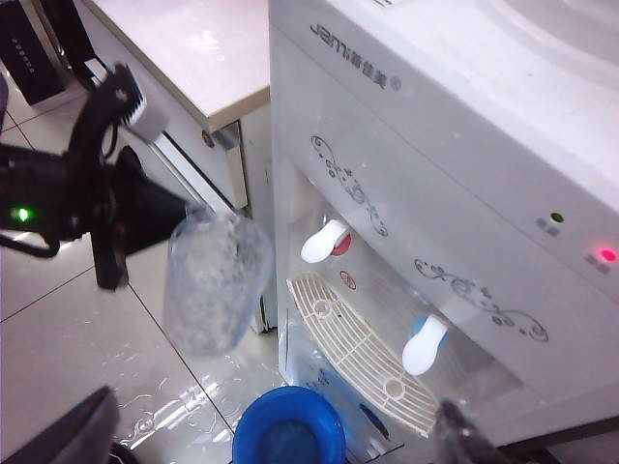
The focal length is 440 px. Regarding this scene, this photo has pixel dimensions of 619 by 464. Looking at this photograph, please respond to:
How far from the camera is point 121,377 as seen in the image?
101.3cm

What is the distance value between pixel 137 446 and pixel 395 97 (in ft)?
3.224

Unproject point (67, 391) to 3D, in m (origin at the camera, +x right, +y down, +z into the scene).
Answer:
(-0.554, 0.362, 0.989)

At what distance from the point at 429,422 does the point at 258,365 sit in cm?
64.1

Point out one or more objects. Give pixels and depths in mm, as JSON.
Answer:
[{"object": "mug", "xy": [216, 280], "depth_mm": 311}]

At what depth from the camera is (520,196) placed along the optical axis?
194mm

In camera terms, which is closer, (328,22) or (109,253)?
(328,22)

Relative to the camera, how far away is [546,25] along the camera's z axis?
0.205 meters

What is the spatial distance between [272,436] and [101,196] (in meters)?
0.744

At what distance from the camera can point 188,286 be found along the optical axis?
31.5cm

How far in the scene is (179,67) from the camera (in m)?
0.486

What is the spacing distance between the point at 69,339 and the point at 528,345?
3.564ft

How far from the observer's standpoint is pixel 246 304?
32.9 cm

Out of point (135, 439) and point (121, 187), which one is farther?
point (135, 439)

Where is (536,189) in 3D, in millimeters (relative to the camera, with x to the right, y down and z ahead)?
(93, -17, 186)

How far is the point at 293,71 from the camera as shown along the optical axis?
11.10 inches

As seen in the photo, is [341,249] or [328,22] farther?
[341,249]

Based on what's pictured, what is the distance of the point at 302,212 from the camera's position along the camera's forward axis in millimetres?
416
